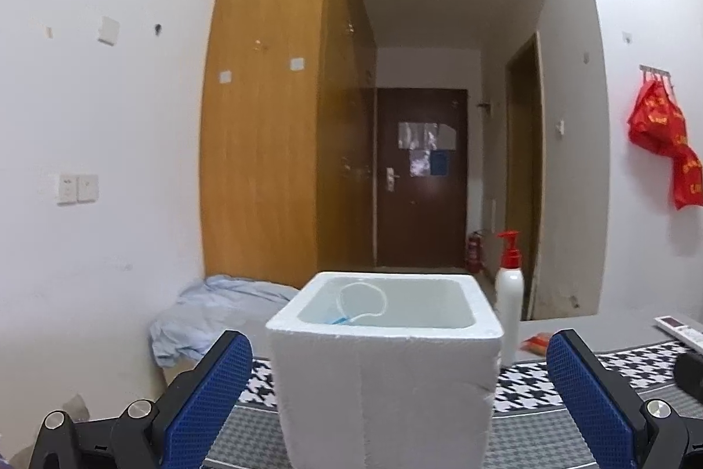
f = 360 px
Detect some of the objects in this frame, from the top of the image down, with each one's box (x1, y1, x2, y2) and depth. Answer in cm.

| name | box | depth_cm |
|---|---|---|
| brown door | [506, 38, 544, 313] | 275.3 |
| red plastic bag | [628, 78, 673, 156] | 119.1 |
| brown door | [377, 88, 468, 268] | 397.8 |
| red plastic bag | [667, 97, 688, 156] | 117.4 |
| white paper sheet | [398, 122, 425, 150] | 392.9 |
| white paper sheet | [434, 123, 458, 150] | 391.8 |
| white paper sheet | [420, 123, 439, 150] | 391.6 |
| white paper sheet | [409, 150, 431, 177] | 396.0 |
| red fire extinguisher | [465, 231, 483, 274] | 388.2 |
| white pump bottle | [495, 231, 524, 367] | 47.8 |
| light blue cloth | [149, 275, 298, 367] | 128.2 |

